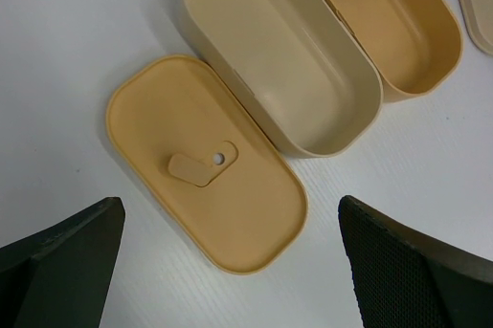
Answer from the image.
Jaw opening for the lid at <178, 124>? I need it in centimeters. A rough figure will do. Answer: 10
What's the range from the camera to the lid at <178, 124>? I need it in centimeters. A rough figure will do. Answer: 30
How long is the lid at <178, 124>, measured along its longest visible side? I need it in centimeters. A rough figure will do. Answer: 19
